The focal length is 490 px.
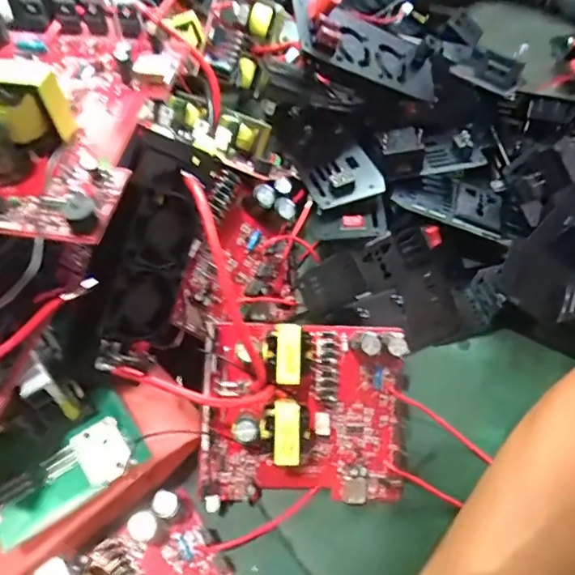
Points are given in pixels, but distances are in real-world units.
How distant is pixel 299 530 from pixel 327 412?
7.5 centimetres

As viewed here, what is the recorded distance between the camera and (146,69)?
225 mm

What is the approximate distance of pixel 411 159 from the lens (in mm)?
396

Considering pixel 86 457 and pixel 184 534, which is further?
pixel 184 534

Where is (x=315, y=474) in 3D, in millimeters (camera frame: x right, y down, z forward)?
(18, 120, 312)

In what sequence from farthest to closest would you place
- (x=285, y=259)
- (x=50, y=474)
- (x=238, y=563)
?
1. (x=285, y=259)
2. (x=238, y=563)
3. (x=50, y=474)

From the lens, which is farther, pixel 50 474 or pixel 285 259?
pixel 285 259

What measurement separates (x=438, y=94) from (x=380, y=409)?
0.310 metres

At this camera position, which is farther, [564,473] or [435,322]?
[435,322]

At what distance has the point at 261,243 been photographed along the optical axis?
13.58 inches

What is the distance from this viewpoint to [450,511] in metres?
0.313

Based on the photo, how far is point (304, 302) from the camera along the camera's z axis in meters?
0.355

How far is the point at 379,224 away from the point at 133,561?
10.88 inches

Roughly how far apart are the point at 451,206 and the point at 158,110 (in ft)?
0.788

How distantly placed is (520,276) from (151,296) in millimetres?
285

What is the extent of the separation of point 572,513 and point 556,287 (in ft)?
0.592

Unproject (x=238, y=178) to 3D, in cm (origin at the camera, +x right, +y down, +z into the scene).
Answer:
(-3.3, -7.3, 32.7)

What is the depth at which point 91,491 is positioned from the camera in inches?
9.98

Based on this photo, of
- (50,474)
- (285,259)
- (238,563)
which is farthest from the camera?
(285,259)

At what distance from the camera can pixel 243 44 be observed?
42.7cm

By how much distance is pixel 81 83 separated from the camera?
22.9 cm

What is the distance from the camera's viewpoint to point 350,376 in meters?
0.317

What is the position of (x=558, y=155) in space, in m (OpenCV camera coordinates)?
(0.229, -0.111, 0.414)
